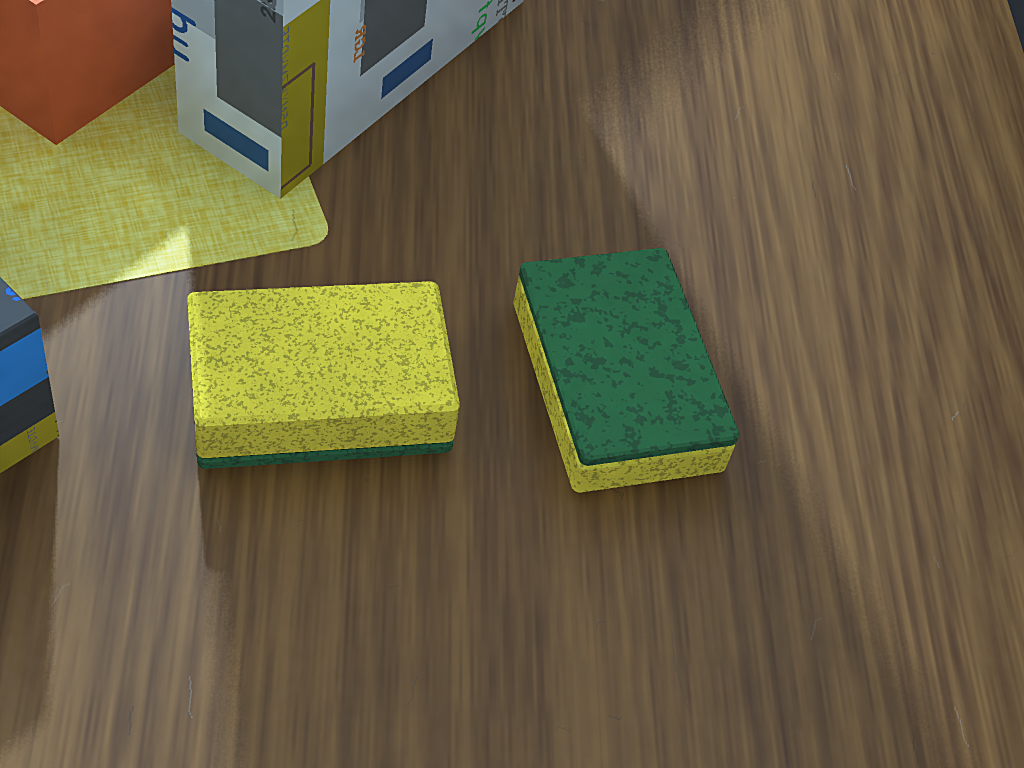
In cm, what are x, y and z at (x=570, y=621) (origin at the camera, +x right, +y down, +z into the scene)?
(2.1, 8.4, 56.3)

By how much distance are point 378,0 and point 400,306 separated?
13.2cm

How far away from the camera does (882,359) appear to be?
654mm

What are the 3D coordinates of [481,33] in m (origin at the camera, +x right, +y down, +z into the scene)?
(-0.014, -0.163, 0.740)

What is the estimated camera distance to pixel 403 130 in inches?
27.52

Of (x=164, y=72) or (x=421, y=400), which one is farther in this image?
(x=164, y=72)

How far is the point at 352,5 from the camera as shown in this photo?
625mm

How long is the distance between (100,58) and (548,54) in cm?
20.5

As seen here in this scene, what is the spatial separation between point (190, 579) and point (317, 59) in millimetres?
211

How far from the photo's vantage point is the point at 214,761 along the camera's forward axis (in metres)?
0.52

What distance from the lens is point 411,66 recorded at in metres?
0.70

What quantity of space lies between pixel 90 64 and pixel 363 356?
0.18 metres

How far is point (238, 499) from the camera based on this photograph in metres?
0.58

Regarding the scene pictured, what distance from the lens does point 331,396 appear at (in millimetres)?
571

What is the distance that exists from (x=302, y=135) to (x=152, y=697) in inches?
9.51

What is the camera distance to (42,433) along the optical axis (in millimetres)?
572

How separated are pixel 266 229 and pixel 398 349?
0.10 m

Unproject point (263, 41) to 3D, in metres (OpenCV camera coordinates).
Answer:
(-0.094, -0.130, 0.604)

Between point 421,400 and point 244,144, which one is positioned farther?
point 244,144

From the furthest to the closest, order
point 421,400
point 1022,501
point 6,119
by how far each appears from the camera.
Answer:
point 6,119 → point 1022,501 → point 421,400

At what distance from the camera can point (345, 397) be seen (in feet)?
1.88

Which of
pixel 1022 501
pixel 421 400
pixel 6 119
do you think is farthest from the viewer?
pixel 6 119
